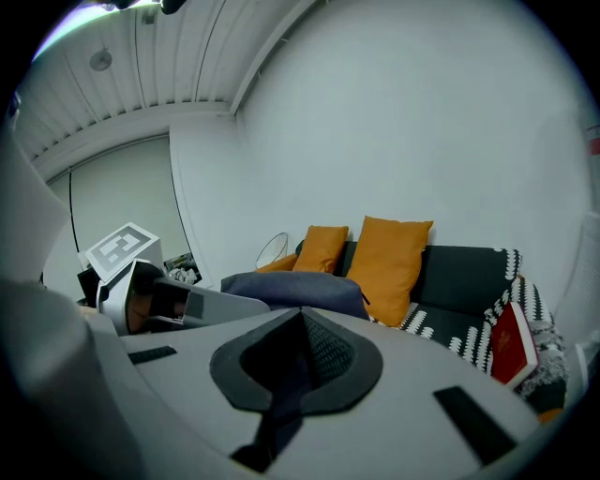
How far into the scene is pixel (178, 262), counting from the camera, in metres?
1.553 metres

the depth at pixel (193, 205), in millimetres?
1556 millimetres

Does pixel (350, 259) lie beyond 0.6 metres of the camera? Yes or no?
yes

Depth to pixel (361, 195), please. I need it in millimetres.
836 millimetres

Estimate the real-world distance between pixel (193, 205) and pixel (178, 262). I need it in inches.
31.7 inches

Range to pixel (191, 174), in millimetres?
1502 millimetres

